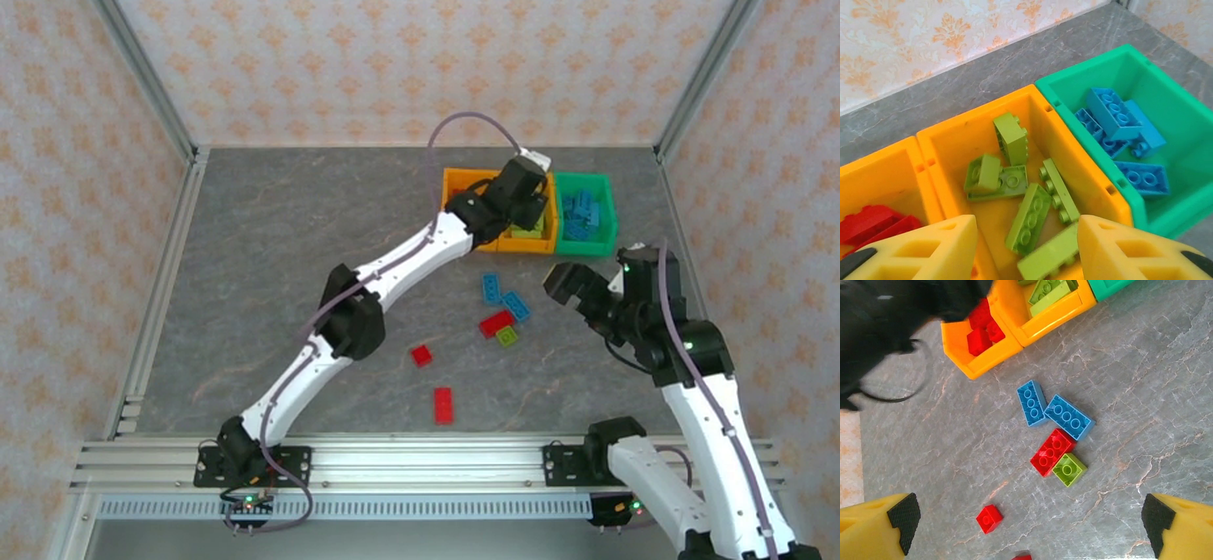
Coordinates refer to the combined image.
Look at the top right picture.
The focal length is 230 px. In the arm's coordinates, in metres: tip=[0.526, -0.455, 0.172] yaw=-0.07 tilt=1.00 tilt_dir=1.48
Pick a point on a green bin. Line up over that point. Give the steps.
Green bin: at (1096, 65)
Going straight down, the gripper lands at: (1024, 255)
Gap right in the image ≈ 0.076 m
Gap up in the image ≈ 0.172 m
Image right, in the arm's axes = (cos(yaw), sin(yaw)) = (cos(-0.07), sin(-0.07)) = (0.998, -0.070)
Image up, in the arm's axes = (-sin(yaw), cos(yaw)) = (0.070, 0.998)
Move = gap right × image right + gap up × image up = 0.076 × (0.998, -0.070) + 0.172 × (0.070, 0.998) = (0.088, 0.166) m
Target = tip + move = (0.526, -0.455) + (0.088, 0.166) = (0.614, -0.289) m
Distance to move = √(0.088² + 0.166²) = 0.188 m
Lined up already (within 0.02 m)? 0.188 ≥ 0.02, so no
